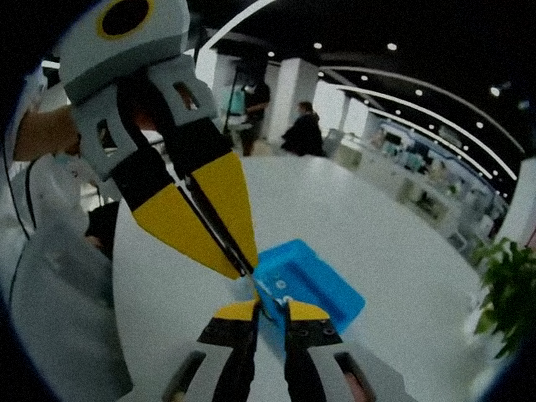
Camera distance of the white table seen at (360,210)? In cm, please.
~60.0 centimeters
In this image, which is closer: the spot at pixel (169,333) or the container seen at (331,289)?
the spot at pixel (169,333)
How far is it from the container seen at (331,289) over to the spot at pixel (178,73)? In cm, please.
~33.2 centimeters
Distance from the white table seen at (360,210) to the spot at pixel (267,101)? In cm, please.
~221.4 centimeters
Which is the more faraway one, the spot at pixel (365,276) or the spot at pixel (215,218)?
the spot at pixel (365,276)
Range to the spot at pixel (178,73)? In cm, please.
~6.7 centimeters
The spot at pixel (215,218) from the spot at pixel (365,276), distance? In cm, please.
~37.9 centimeters
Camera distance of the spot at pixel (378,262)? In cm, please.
~38.5 centimeters
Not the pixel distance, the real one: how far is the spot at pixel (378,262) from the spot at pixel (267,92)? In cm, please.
~247.4 centimeters
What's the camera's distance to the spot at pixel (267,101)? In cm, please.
~212.7 centimeters
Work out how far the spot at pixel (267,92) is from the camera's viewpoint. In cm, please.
~205.5 centimeters
